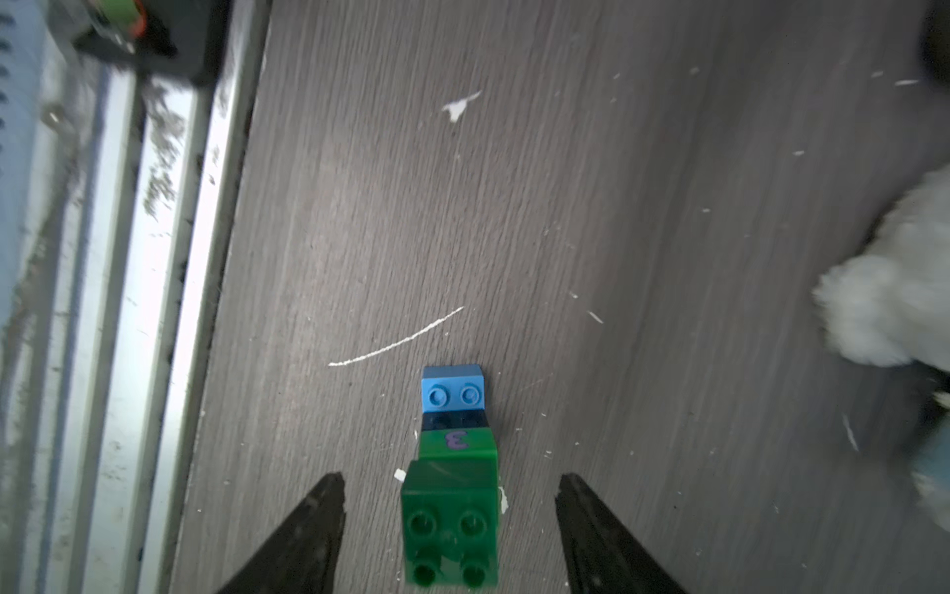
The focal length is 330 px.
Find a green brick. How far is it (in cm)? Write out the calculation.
Position in the image: (452, 524)
Edges: (403, 522), (497, 522)
Size in pixels = 497 - 403 = 94 px
Actual size ~ 3.1 cm
Distance from the camera = focal length * actual size / size in pixels = 330 * 3.1 / 94 = 10.9 cm
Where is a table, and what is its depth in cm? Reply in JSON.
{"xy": [616, 206], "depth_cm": 18.0}
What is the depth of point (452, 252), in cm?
17.9
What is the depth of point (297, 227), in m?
0.17
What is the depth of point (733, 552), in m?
0.20
